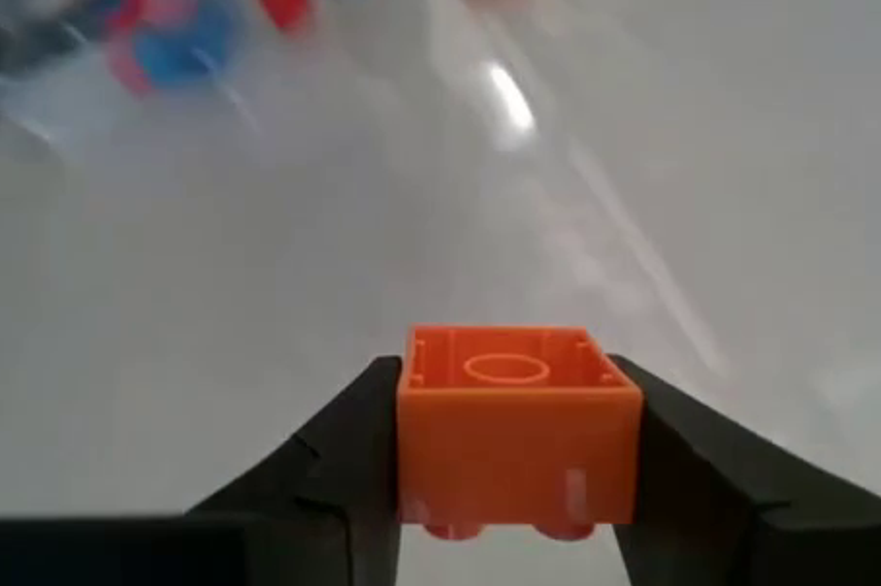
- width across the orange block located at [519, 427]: 1.2 inches
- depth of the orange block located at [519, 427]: 3.3 inches
